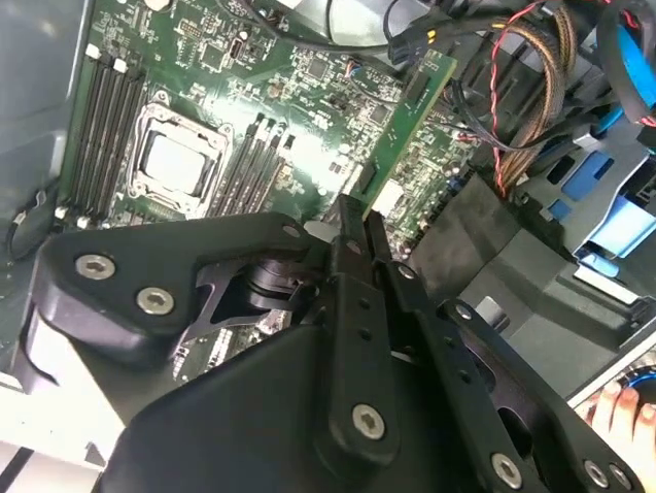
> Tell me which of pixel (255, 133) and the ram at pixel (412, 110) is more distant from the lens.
pixel (255, 133)
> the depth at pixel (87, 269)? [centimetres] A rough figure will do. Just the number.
7
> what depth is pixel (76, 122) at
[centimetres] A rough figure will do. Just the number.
33
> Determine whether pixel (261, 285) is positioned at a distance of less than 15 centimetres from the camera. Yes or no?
yes
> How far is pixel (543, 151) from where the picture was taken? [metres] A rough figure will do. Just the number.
0.27
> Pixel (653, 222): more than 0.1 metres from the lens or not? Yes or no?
yes
